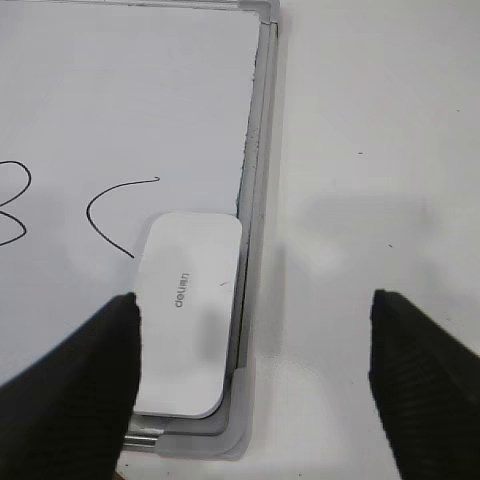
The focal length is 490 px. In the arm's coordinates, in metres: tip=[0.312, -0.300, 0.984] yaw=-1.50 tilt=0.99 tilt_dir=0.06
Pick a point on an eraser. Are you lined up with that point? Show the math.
Eraser: pixel (187, 309)
Spot straight below the gripper: (241, 443)
Gap right in the image ≈ -0.033 m
Gap up in the image ≈ 0.070 m
Image right, in the arm's axes = (cos(yaw), sin(yaw)) = (cos(-1.50), sin(-1.50)) = (0.071, -0.997)
Image up, in the arm's axes = (-sin(yaw), cos(yaw)) = (0.997, 0.071)
Move = gap right × image right + gap up × image up = -0.033 × (0.071, -0.997) + 0.070 × (0.997, 0.071) = (0.067, 0.038) m
New position = tip + move = (0.312, -0.300) + (0.067, 0.038) = (0.379, -0.262) m
Length of the move = √(0.067² + 0.038²) = 0.077 m
Lined up (within 0.02 m)? 0.077 ≥ 0.02, so no
